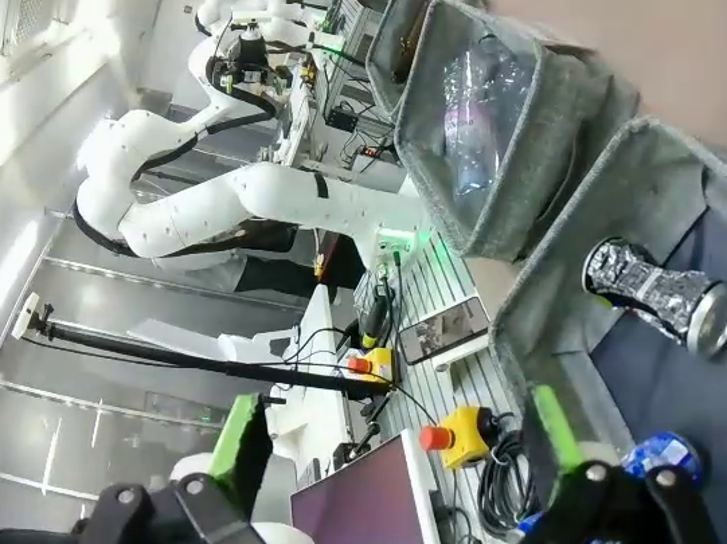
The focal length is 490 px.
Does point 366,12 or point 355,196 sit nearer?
point 355,196

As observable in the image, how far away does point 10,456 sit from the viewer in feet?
7.634

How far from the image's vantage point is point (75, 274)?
11.206 feet

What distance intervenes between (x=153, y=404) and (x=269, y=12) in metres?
2.563

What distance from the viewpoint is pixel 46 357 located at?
109.45 inches

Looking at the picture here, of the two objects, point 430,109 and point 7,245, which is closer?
point 430,109

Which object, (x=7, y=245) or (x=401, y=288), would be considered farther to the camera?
(x=7, y=245)

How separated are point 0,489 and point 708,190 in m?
3.451

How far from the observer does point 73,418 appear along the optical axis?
2693 mm

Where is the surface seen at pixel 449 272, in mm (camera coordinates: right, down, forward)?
(159, 0, 889)

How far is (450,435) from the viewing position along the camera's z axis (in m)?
0.683

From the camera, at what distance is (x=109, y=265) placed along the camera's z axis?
3.597 m

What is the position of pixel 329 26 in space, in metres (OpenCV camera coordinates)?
(-0.201, -1.383, 2.491)

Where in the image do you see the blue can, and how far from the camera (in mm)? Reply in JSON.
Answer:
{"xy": [657, 456], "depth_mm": 254}

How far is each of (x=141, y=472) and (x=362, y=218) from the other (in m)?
2.670

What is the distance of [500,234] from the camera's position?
1.425ft

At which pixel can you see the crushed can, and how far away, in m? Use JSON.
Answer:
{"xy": [655, 288], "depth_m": 0.280}

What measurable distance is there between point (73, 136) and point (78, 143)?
16.9 centimetres

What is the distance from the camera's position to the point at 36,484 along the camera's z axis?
2.343m
